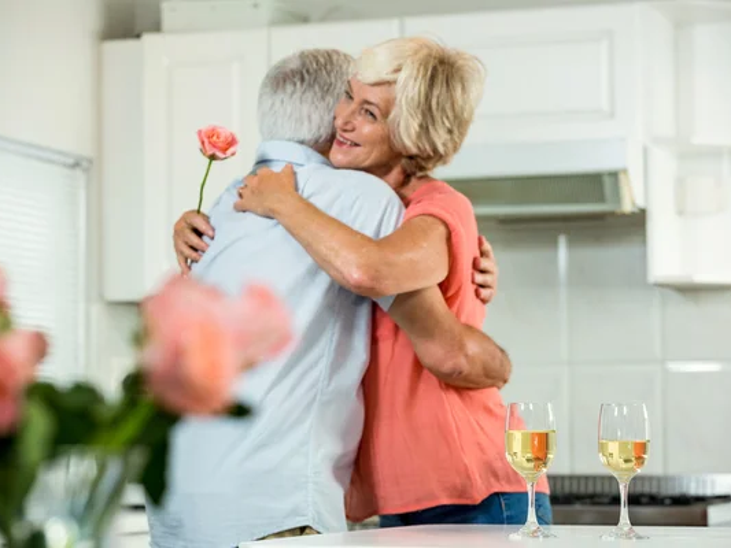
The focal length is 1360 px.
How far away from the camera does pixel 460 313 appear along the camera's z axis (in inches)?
82.9

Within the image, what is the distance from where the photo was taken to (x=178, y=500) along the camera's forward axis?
189 centimetres

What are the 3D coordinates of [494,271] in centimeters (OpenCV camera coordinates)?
(21, 0, 219)

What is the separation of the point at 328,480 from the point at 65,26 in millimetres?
2370

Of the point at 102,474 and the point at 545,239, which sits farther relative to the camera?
the point at 545,239

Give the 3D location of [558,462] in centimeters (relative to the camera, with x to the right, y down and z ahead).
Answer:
(55, 54, 387)

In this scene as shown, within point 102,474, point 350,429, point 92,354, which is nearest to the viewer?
point 102,474

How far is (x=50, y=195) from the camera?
3919 mm

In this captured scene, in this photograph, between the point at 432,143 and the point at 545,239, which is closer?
the point at 432,143

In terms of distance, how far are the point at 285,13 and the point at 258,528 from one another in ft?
7.67

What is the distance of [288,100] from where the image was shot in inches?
81.4

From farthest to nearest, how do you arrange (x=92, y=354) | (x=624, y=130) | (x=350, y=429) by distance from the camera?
(x=92, y=354)
(x=624, y=130)
(x=350, y=429)

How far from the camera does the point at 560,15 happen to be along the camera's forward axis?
351 centimetres

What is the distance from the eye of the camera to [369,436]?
6.76 ft

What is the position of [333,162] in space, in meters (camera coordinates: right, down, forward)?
(-0.05, -0.17, 2.11)

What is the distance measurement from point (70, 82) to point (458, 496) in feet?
7.66

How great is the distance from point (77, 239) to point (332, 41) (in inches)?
38.9

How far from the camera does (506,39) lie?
355 cm

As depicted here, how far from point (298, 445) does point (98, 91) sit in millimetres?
2399

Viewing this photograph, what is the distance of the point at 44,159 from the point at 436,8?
1226mm

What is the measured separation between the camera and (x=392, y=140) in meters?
2.11

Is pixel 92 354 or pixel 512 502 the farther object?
pixel 92 354

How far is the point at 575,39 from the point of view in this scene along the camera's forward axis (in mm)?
3495
